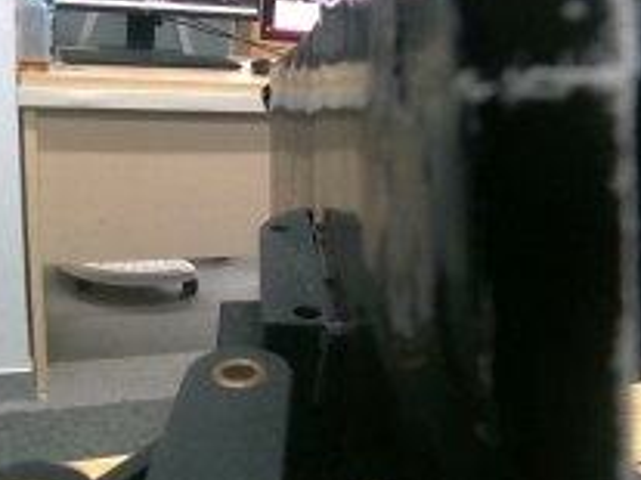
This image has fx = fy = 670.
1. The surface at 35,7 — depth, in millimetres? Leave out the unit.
1346
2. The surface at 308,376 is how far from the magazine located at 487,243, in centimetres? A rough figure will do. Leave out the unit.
5
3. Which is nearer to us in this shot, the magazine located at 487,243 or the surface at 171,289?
magazine located at 487,243
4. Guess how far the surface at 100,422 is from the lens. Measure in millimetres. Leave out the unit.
1468
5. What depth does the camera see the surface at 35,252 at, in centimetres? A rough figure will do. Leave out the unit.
142
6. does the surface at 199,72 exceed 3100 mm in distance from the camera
Nope
